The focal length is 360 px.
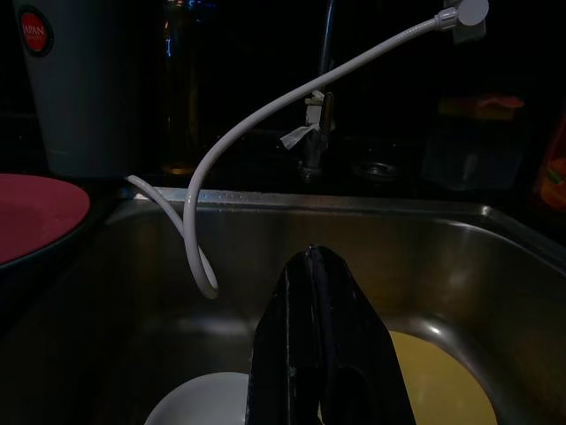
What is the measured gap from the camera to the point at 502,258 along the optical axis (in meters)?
0.457

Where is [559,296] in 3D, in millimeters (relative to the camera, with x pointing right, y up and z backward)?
(302, -95, -384)

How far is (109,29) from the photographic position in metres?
0.386

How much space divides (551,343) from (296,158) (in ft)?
1.287

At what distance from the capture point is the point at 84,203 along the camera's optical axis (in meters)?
0.303

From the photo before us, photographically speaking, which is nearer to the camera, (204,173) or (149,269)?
(204,173)

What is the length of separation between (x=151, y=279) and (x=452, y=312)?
422 millimetres

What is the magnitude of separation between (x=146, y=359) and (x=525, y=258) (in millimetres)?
482

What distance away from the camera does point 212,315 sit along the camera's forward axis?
0.505m

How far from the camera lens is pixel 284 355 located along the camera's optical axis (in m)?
0.068

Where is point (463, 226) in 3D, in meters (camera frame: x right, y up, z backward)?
(0.253, -0.025, -0.493)

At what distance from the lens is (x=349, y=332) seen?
70mm

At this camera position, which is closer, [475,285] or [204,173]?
[204,173]

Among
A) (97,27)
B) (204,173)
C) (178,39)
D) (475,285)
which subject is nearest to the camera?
(204,173)

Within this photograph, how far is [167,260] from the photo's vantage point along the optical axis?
17.98 inches

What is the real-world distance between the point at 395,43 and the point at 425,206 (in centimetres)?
23.8

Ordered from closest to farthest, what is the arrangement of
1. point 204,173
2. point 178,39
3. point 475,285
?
point 204,173, point 178,39, point 475,285

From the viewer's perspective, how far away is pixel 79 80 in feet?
1.278

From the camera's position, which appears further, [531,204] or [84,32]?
[531,204]

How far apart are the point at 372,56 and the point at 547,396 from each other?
0.415 m

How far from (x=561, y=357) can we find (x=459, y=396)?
0.388 ft

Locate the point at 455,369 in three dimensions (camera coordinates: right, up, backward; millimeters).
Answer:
(229, -211, -465)

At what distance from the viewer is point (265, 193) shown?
1.621 ft
